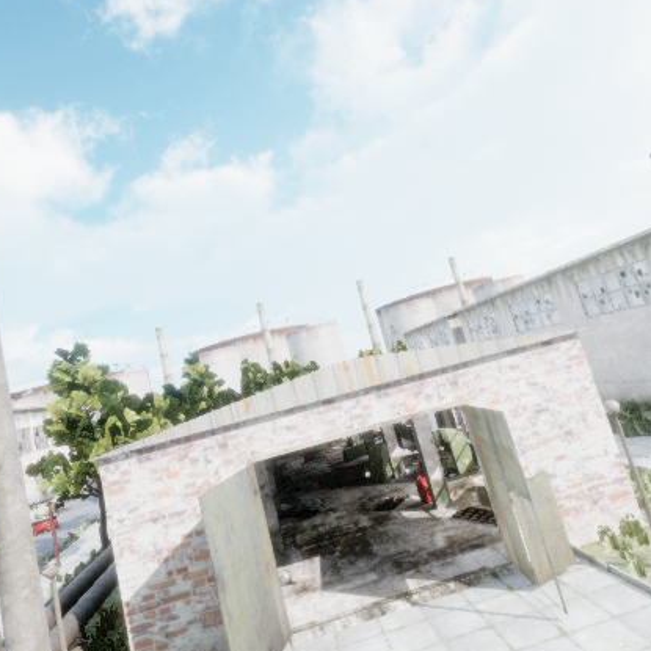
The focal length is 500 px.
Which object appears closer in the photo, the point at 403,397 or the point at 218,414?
the point at 218,414

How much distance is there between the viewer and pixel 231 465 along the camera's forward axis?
12.4 metres

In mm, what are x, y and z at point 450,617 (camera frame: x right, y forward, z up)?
(2626, 11320, -6153)

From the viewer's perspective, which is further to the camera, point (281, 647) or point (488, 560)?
point (488, 560)

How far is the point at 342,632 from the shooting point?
38.7 ft

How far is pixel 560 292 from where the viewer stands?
1194 inches

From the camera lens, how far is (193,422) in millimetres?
12137

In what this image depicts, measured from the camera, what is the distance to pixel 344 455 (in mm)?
31840

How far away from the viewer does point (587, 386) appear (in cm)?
1359

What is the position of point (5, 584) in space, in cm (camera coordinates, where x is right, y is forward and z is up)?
(-339, 540, -272)

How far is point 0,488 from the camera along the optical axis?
5.52 m

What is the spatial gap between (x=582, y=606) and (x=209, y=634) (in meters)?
7.93

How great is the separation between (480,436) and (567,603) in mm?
3527

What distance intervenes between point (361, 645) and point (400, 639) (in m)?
0.84

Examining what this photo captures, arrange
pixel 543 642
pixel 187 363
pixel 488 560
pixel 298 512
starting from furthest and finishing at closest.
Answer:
pixel 187 363, pixel 298 512, pixel 488 560, pixel 543 642

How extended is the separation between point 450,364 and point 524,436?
2623 millimetres

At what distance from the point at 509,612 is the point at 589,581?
1.94m

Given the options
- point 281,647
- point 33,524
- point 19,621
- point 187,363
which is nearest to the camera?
point 19,621

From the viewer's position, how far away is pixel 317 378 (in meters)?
12.6

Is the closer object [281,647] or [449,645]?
[449,645]

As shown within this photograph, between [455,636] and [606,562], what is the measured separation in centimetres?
406

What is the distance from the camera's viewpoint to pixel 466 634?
10.5 m

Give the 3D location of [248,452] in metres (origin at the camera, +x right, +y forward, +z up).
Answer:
(-1.90, 12.43, -3.06)
